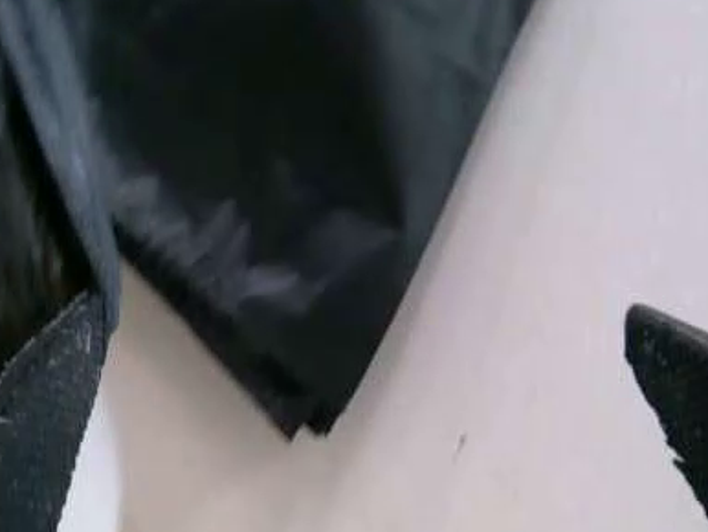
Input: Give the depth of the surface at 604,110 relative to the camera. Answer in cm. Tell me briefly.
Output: The surface at 604,110 appears at a camera distance of 31.9 cm.
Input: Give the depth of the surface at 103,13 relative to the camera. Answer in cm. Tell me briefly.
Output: The surface at 103,13 appears at a camera distance of 33.9 cm.
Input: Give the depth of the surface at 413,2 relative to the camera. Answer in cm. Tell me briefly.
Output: The surface at 413,2 appears at a camera distance of 30.8 cm.
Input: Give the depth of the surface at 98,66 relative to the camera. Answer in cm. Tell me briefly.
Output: The surface at 98,66 appears at a camera distance of 33.7 cm.
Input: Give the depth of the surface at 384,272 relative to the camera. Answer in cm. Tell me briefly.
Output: The surface at 384,272 appears at a camera distance of 29.6 cm.
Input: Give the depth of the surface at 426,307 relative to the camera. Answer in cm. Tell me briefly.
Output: The surface at 426,307 appears at a camera distance of 33.0 cm.
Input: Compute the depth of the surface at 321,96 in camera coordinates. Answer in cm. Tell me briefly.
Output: Seen from the camera, the surface at 321,96 lies at a depth of 30.9 cm.
